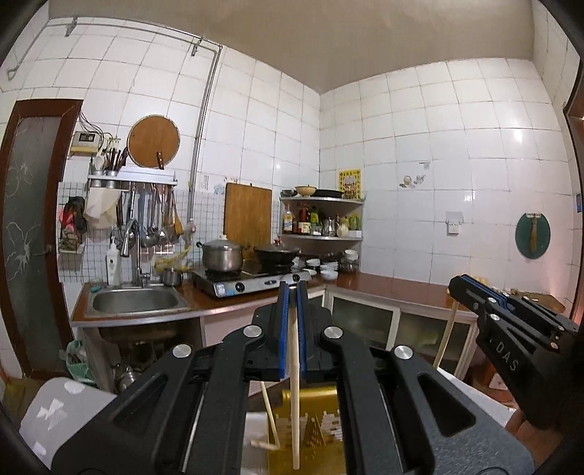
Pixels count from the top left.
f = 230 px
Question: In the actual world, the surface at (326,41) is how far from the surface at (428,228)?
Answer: 5.8 feet

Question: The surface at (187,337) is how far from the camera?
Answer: 3.1 feet

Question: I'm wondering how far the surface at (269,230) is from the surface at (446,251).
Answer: 4.8 feet

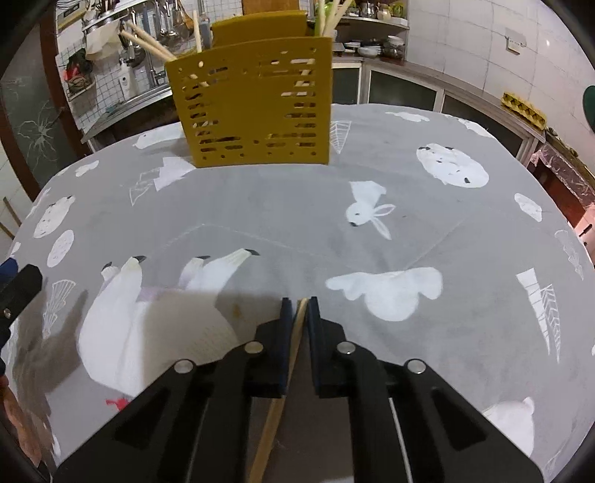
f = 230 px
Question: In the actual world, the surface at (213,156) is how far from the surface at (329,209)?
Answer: 0.5 feet

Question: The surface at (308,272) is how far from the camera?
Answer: 0.5 feet

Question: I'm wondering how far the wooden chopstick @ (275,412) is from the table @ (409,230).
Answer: 0.5 feet

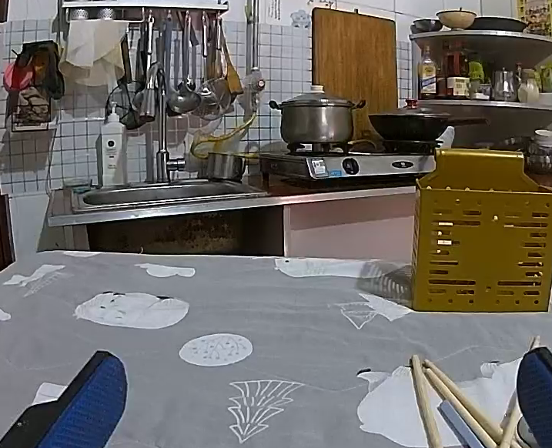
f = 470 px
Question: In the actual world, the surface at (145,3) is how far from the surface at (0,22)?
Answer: 1.7 feet

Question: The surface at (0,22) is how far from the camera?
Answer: 4.4 feet

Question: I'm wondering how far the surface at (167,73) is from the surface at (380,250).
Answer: 3.1 feet

